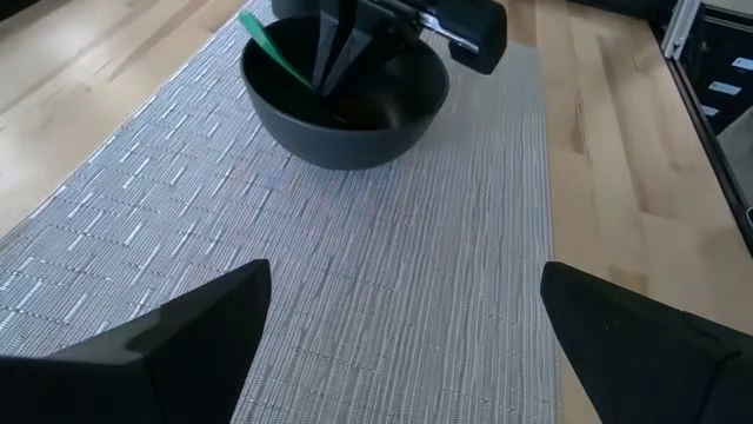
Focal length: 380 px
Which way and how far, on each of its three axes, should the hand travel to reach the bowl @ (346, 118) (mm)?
To land the fingertips on the bowl @ (346, 118), translate the gripper 40mm left, 21mm up and 251mm forward.
